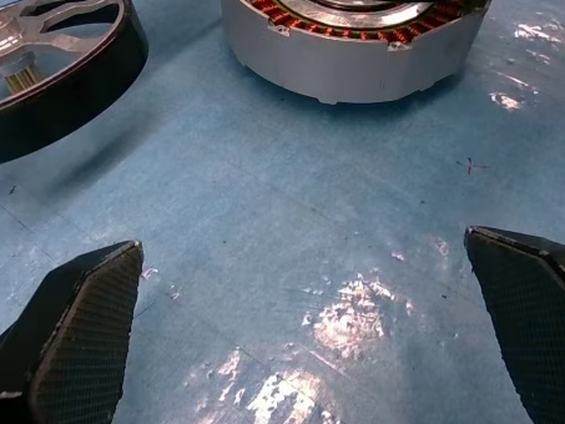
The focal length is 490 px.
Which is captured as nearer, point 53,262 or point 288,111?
point 53,262

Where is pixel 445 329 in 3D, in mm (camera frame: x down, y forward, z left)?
(31, 131, -42)

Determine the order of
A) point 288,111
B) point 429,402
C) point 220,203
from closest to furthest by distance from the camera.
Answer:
1. point 429,402
2. point 220,203
3. point 288,111

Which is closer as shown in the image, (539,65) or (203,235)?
(203,235)

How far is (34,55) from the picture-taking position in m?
0.134

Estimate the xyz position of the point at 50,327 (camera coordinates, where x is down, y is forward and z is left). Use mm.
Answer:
(16, 69, 33)

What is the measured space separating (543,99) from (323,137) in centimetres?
8.5

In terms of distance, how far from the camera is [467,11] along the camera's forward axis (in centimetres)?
15.5

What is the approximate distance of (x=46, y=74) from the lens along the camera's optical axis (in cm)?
13.6

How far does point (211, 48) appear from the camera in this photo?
0.183 metres

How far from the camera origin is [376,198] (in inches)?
5.93

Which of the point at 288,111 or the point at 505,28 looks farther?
the point at 505,28

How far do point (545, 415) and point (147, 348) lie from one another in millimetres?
85

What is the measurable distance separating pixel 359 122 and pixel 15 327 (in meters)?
0.126

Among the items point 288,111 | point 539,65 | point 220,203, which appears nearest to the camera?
point 220,203

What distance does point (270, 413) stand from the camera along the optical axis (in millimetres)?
117

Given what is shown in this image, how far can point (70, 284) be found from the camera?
0.253 ft

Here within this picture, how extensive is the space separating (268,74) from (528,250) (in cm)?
10.0

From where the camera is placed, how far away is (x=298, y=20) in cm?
15.1

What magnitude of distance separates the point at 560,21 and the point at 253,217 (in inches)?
6.38

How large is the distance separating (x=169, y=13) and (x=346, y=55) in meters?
0.089

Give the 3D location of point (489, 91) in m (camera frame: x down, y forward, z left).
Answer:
(-0.044, 0.180, -0.075)

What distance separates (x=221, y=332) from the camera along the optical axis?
125 millimetres
